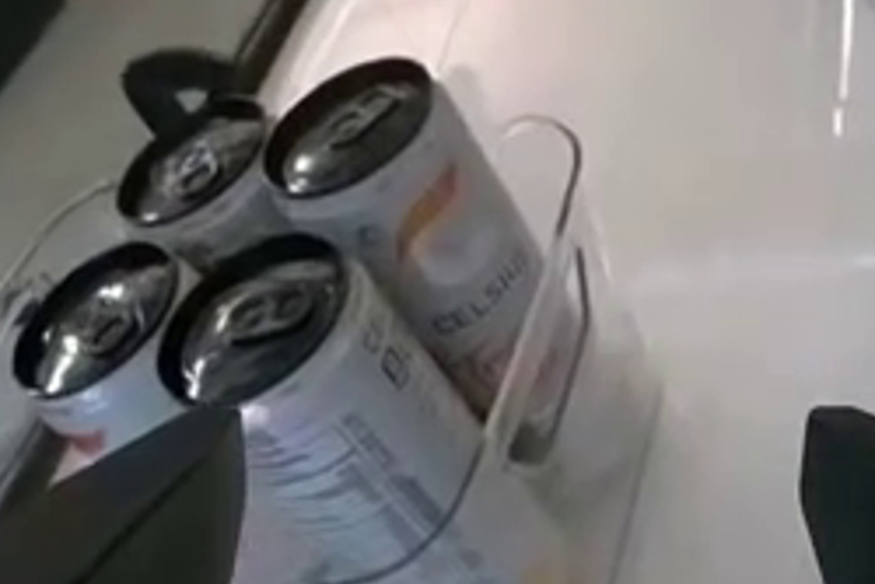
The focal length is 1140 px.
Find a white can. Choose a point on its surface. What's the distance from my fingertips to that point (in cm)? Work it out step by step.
Where the fingertips would meet: at (543, 463), depth ≈ 11.0 cm
White can: at (379, 169), depth ≈ 29.3 cm
Ahead = object depth − fingertip depth = 29.3 − 11.0 = 18.3 cm
Right of the fingertips ≈ -2.5 cm
Down from the fingertips ≈ -4.4 cm
Distance = √(ahead² + right² + down²) = √(18.3² + (-2.5)² + (-4.4)²) = 19.0 cm
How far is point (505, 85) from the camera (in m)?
0.59
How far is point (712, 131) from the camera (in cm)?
48.9
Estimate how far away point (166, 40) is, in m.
3.35
